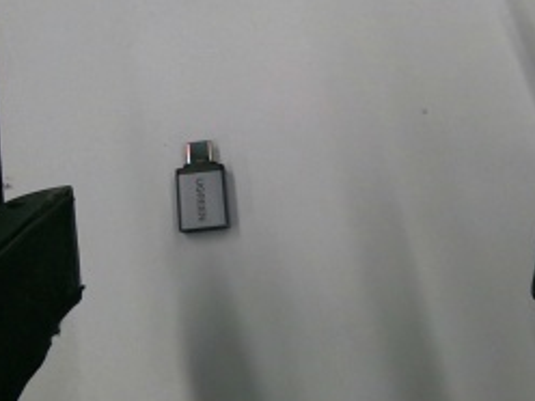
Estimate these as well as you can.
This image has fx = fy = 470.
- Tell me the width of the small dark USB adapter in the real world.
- 1.4 centimetres.
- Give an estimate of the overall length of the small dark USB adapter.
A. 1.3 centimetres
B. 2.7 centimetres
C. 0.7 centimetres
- B. 2.7 centimetres
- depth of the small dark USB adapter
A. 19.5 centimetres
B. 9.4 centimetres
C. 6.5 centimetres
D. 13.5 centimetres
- D. 13.5 centimetres
